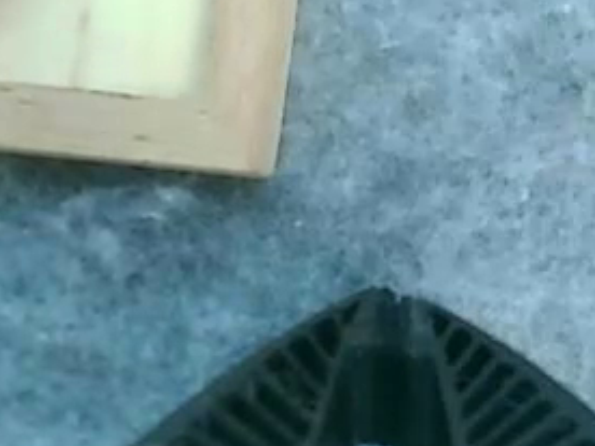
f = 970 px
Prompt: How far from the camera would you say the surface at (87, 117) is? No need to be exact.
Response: 5 in

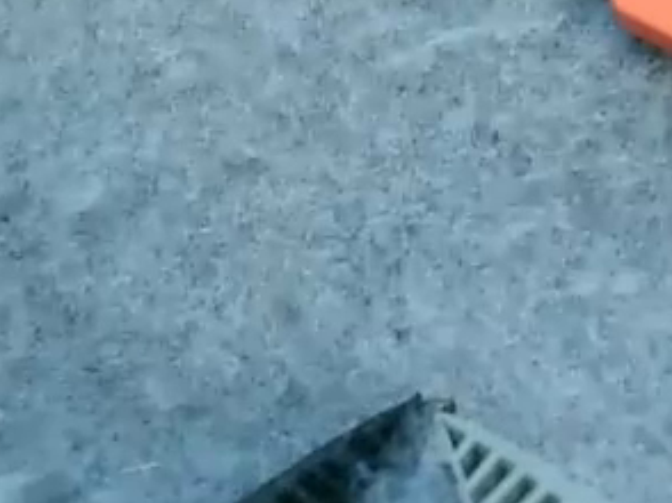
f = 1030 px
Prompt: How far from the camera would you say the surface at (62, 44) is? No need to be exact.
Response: 7 in

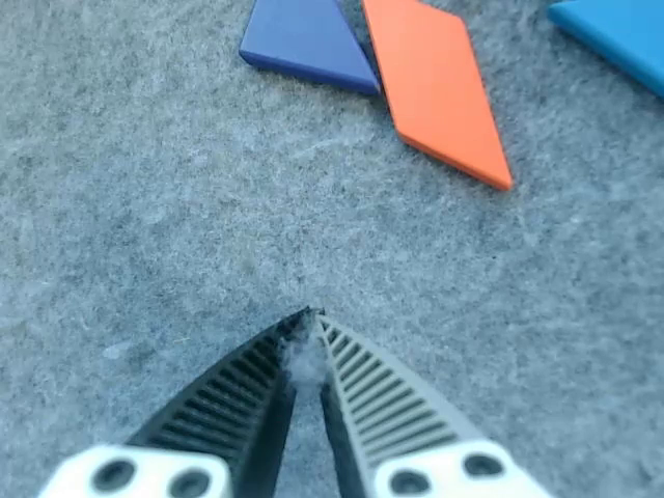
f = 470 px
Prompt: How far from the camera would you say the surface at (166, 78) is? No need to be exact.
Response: 6 in

